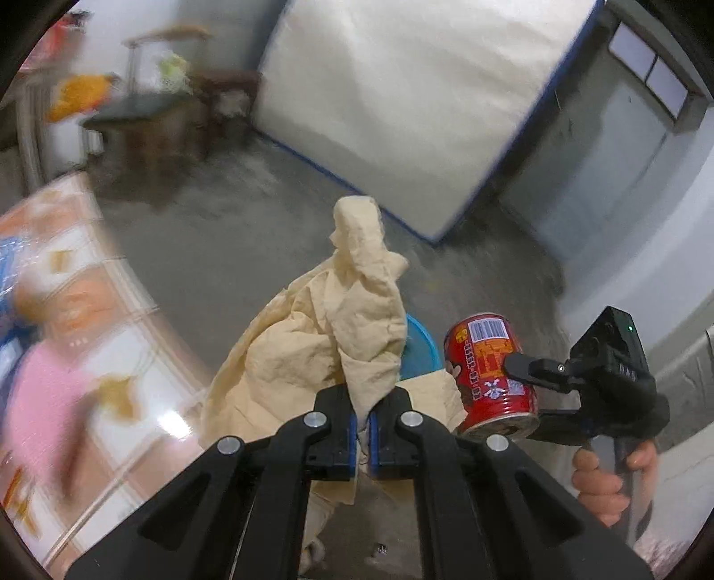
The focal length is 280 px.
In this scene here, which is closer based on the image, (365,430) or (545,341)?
(365,430)

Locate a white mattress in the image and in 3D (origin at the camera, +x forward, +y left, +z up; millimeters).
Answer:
[401,98], at (919, -188, 853)

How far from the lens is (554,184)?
1683mm

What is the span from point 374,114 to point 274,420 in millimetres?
1265

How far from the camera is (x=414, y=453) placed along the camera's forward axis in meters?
0.066

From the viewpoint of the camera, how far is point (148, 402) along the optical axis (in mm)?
148

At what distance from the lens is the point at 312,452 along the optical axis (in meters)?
0.067

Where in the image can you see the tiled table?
[89, 334]

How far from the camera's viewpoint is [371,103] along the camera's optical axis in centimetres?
98.8

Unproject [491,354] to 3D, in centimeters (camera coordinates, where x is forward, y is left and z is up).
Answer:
(18.2, -9.8, -4.1)

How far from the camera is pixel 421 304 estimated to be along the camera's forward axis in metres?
0.995

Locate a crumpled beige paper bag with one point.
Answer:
(331, 338)

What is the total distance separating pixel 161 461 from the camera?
128 millimetres

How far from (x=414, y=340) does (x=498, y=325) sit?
45.7cm

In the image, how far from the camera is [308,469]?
62mm

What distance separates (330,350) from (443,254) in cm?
124.7

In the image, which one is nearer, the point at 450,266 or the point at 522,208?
the point at 450,266

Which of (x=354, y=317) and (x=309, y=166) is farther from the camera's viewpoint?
(x=309, y=166)

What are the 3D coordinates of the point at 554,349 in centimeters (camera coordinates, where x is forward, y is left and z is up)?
(119.1, -107.6, -26.9)

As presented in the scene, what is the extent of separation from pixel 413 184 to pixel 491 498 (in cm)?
123.9

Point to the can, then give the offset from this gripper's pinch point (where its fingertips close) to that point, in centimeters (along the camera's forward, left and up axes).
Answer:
(490, 371), offset (4.3, -9.5, -1.6)
